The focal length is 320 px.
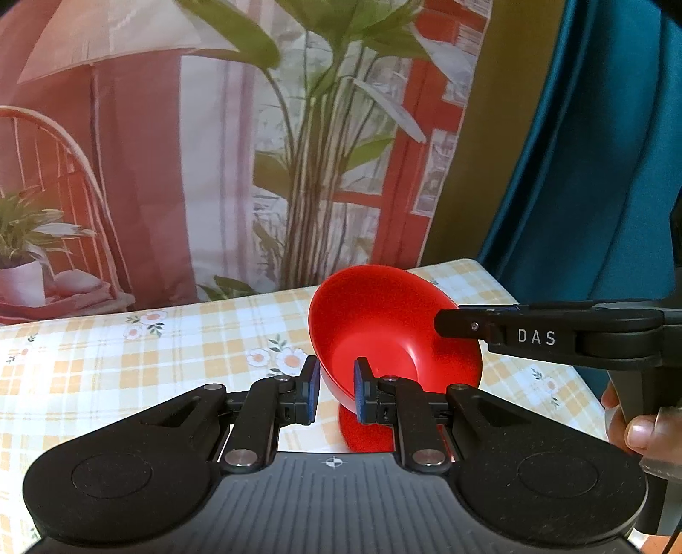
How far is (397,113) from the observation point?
0.350 meters

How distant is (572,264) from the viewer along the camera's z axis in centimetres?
38.5

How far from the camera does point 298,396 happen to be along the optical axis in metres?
0.098

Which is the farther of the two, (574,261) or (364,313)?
(574,261)

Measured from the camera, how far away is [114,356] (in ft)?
0.910

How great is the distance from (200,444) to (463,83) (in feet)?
1.493

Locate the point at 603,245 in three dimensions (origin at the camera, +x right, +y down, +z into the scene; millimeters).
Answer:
(387, -52, 333)

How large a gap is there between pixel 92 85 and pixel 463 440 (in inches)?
15.91

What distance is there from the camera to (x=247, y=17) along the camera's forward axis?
0.764ft

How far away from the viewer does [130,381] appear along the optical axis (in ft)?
0.851

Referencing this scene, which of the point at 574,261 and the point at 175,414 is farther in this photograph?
the point at 574,261

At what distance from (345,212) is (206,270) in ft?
0.669

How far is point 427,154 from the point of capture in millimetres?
398

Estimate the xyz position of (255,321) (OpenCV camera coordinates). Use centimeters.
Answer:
(-8.6, 4.4, 34.8)

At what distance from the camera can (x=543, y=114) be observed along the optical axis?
1.356ft

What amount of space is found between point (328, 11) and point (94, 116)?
0.899ft
